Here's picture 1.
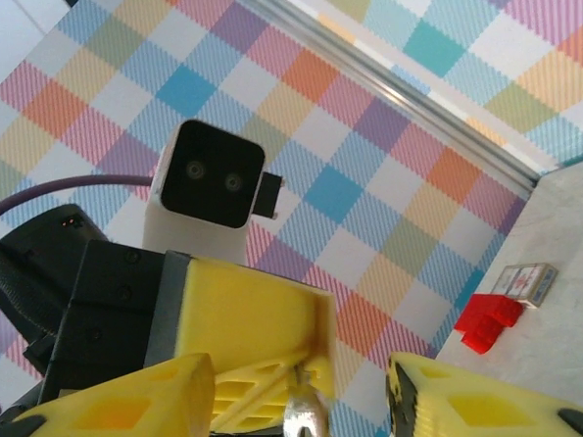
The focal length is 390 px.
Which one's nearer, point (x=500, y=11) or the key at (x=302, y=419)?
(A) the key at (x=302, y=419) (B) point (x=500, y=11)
(A)

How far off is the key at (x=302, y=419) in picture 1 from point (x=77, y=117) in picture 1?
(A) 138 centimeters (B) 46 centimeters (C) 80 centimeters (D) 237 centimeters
(C)

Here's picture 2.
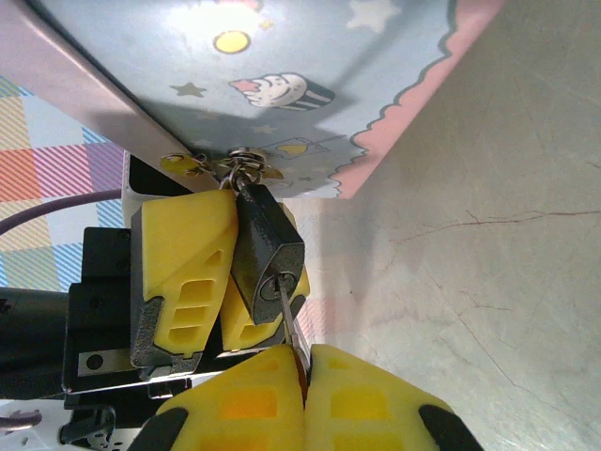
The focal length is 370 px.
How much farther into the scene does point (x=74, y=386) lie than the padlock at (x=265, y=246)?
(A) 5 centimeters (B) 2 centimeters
(A)

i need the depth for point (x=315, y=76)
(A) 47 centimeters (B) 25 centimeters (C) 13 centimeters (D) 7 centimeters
(D)

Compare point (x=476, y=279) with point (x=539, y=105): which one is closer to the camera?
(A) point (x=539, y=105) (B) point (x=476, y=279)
(A)

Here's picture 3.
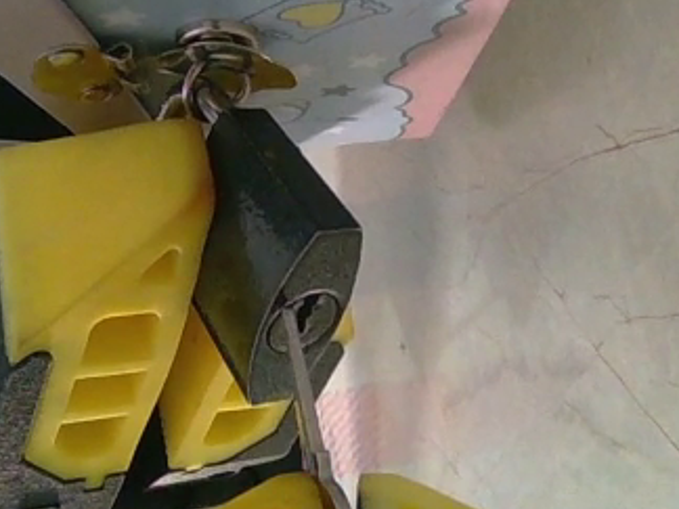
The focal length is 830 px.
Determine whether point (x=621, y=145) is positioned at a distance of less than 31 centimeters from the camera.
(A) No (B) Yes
(B)

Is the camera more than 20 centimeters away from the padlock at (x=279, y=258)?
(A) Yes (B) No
(B)

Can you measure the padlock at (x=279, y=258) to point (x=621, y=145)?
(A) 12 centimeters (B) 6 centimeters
(B)

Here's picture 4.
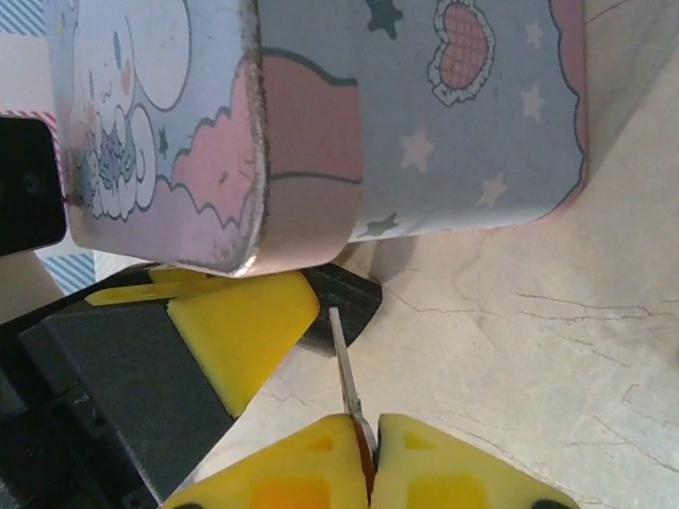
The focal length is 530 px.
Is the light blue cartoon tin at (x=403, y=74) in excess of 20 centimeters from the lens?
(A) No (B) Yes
(A)

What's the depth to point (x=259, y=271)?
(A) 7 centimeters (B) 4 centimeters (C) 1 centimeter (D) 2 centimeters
(A)

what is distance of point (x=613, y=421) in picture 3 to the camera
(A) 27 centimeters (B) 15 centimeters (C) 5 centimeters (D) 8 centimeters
(B)

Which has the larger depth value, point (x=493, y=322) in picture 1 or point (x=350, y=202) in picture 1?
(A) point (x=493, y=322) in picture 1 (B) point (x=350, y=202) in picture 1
(B)

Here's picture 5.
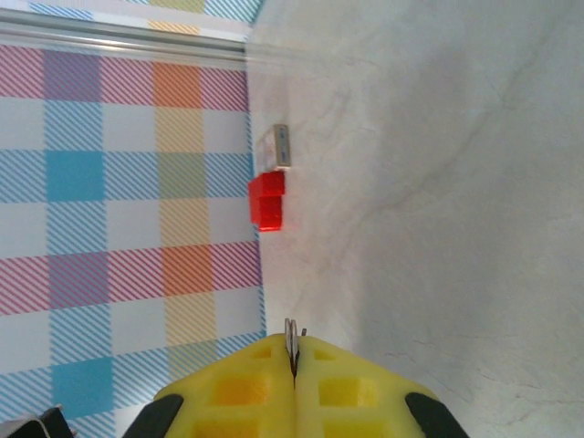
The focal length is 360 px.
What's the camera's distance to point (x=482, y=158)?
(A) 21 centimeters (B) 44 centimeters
(A)

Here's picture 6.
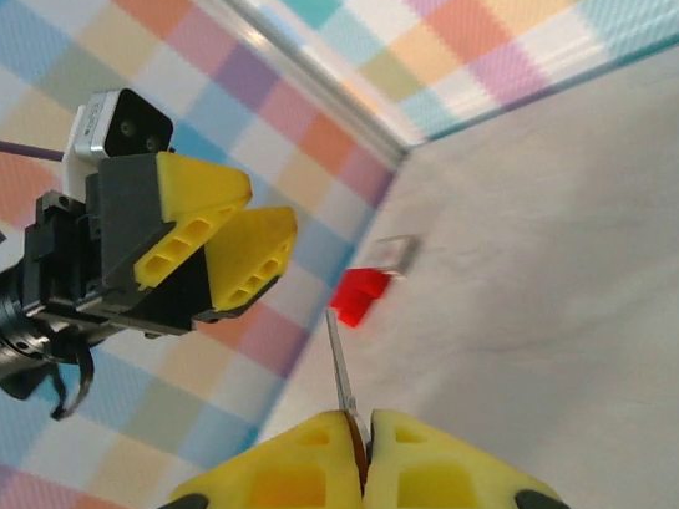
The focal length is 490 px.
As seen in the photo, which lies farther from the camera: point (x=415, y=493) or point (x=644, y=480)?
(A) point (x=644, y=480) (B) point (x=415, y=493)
(A)

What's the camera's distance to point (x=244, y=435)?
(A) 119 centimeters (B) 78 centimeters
(B)

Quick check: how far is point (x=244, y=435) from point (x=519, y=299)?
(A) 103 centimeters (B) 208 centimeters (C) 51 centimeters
(C)

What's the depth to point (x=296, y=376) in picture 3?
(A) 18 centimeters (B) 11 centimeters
(B)

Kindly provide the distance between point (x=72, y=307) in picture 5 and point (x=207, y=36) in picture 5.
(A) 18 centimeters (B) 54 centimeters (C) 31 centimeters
(B)

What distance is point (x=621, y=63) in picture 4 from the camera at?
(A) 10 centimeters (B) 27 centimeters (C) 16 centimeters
(A)

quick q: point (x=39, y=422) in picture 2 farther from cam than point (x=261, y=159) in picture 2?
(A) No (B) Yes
(B)

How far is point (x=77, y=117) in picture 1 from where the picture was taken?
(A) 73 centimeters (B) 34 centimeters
(A)

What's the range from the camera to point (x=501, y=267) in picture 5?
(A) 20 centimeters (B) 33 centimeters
(A)

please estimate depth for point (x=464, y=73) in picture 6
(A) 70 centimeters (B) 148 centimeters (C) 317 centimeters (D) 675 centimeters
(A)

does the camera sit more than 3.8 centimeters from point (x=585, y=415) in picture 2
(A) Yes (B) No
(A)

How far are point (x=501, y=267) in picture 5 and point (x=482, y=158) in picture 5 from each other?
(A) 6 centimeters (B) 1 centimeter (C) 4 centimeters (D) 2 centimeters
(A)

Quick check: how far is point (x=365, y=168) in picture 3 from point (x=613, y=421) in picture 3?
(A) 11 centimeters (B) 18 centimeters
(B)

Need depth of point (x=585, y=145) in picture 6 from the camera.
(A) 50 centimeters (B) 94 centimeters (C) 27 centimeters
(A)

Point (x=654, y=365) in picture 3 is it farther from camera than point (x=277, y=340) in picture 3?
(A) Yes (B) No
(A)

